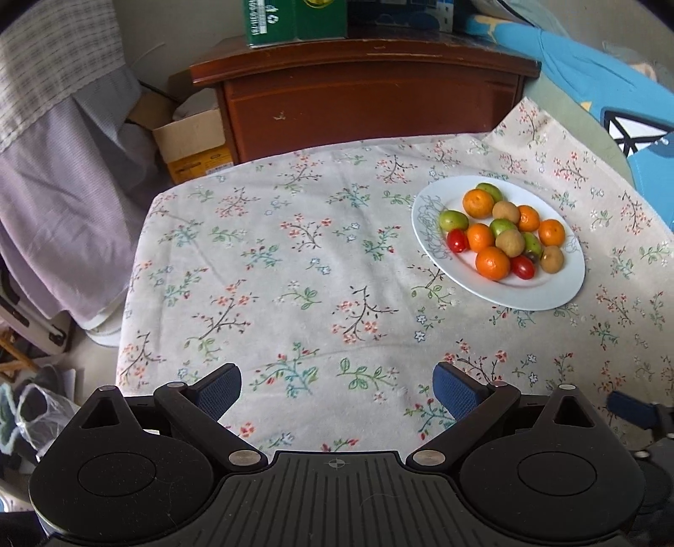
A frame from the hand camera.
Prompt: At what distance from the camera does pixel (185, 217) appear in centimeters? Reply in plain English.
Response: The depth is 35.5 cm.

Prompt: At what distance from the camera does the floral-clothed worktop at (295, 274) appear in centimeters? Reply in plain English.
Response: The depth is 29.3 cm.

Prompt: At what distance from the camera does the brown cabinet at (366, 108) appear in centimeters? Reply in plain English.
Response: The depth is 37.5 cm.

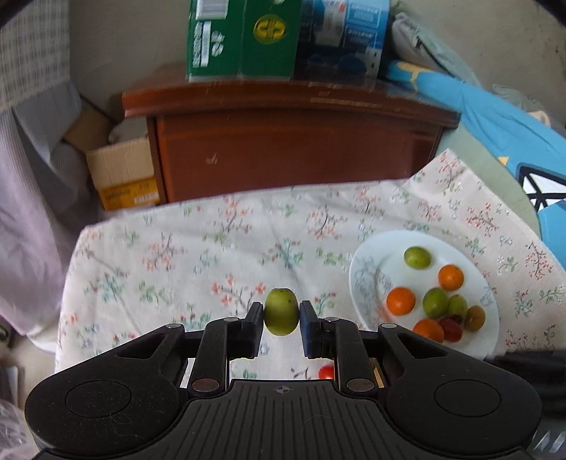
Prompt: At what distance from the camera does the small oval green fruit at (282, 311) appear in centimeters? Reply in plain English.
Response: The depth is 15.2 cm.

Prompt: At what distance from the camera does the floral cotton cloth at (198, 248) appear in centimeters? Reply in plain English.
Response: The depth is 29.5 cm.

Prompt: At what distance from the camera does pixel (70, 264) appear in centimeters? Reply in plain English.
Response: The depth is 25.2 cm.

